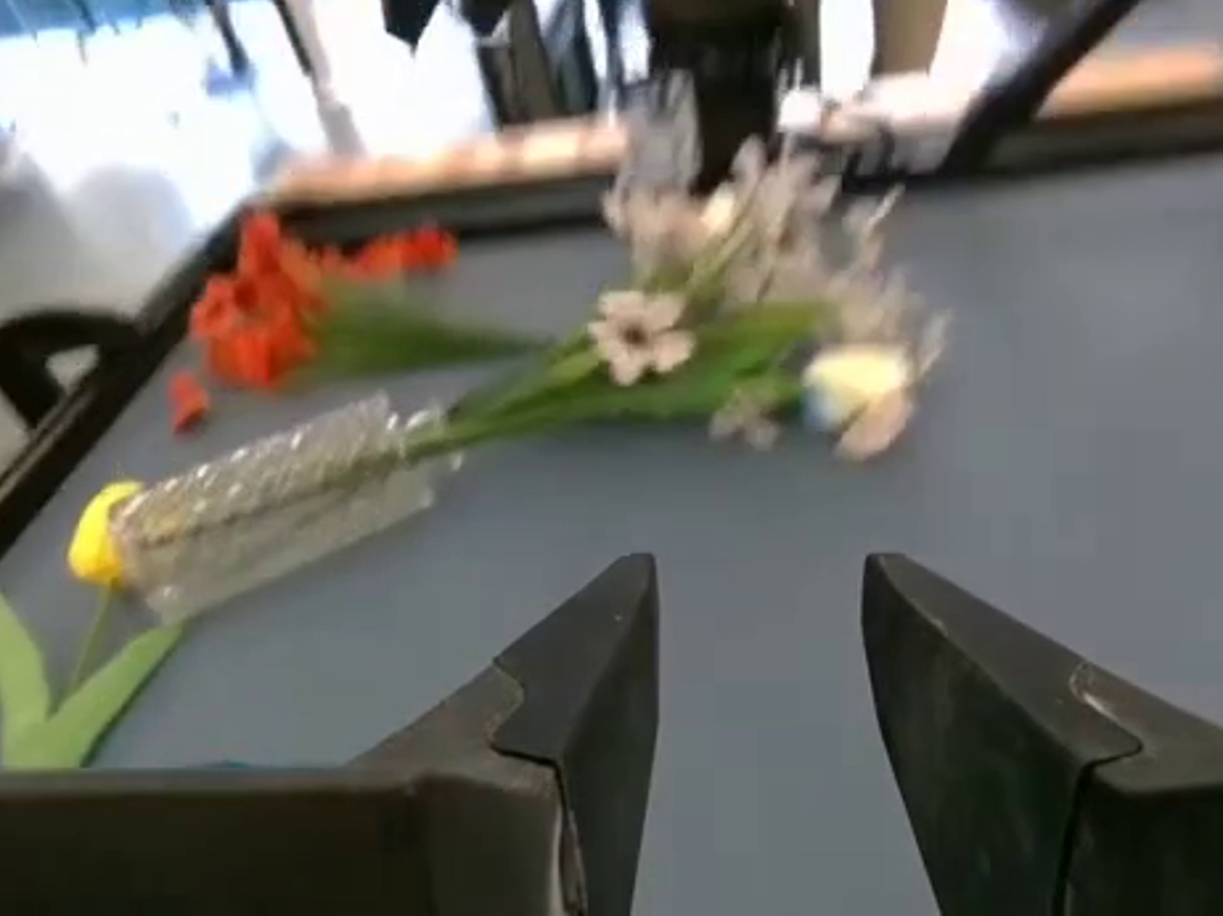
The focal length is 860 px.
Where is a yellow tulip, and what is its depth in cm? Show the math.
Pixel: (93, 557)
Edge pixels: (91, 584), (113, 483)
Apparent size = sqrt((113 - 91)^2 + (584 - 483)^2) = 103 px
True size ≈ 4.6 cm
Depth = focal length * true size / apparent size = 860 * 4.6 / 103 = 38.4 cm
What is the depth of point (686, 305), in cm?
36.5
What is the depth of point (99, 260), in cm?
265.9
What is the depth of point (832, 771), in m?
0.270
